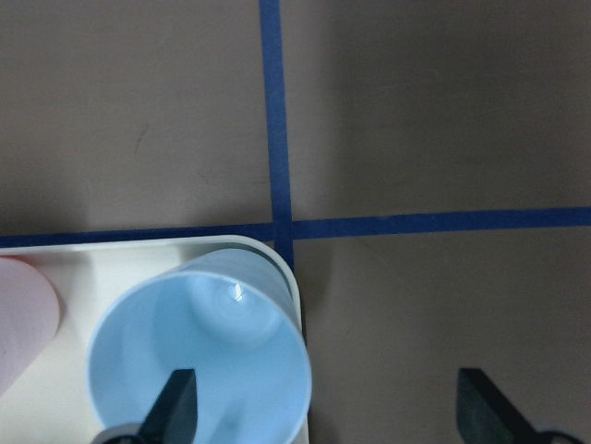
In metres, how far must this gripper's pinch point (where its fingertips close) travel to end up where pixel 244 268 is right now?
0.054

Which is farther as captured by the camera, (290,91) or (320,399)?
(320,399)

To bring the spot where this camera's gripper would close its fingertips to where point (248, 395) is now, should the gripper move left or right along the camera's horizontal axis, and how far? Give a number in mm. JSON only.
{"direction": "left", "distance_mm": 34}

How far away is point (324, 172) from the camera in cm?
21.7

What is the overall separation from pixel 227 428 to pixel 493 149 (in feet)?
0.589

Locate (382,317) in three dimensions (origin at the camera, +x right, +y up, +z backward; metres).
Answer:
(0.045, -0.050, -0.229)

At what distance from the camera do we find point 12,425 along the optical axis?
0.239 m

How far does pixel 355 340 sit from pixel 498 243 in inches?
3.55

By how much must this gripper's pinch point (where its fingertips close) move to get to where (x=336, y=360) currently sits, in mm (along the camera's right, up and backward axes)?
(9, -17, -73)

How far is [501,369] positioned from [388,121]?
148mm

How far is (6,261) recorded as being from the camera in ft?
0.688

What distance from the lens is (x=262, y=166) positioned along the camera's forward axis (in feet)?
0.711

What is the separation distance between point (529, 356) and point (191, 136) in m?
0.214

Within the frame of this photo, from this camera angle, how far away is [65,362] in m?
0.234

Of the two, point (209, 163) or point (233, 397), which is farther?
point (209, 163)

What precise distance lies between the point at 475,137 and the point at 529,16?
0.202ft

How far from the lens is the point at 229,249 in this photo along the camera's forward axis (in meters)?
0.216

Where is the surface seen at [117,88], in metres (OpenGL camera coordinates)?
(-0.089, 0.067, -0.211)

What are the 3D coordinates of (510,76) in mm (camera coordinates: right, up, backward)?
(104, 72, -209)

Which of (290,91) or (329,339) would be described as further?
(329,339)

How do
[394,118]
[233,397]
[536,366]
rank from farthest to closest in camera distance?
[536,366], [394,118], [233,397]

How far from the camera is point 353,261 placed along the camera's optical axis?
0.737ft

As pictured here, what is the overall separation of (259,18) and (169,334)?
0.156 m

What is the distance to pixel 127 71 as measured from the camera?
0.210 metres

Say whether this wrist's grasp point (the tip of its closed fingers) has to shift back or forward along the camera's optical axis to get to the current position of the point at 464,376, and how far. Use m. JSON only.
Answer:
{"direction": "back", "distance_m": 0.021}

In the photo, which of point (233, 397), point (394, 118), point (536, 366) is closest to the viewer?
point (233, 397)

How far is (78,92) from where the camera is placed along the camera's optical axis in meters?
0.212
